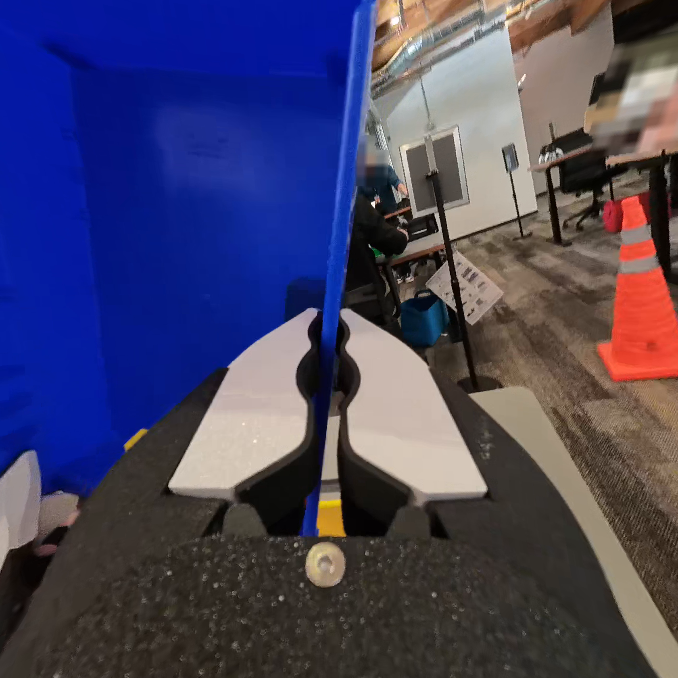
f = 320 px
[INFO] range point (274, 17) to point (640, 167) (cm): 273
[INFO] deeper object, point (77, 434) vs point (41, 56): point (77, 434)
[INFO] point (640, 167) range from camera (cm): 198
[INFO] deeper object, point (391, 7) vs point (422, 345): point (391, 7)
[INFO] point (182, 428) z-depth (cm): 7
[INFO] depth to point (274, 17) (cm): 14
